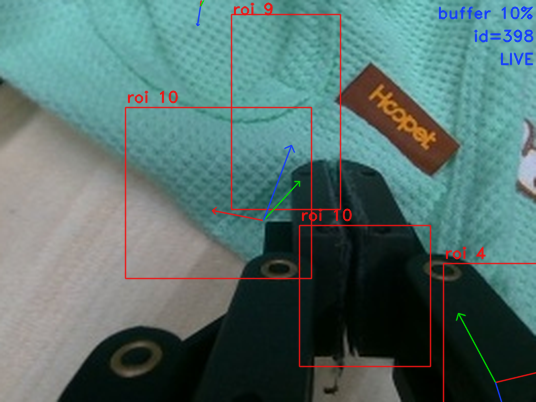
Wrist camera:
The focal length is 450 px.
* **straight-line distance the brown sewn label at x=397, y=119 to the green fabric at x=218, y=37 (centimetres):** 4.8
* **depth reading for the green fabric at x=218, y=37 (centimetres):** 11.0
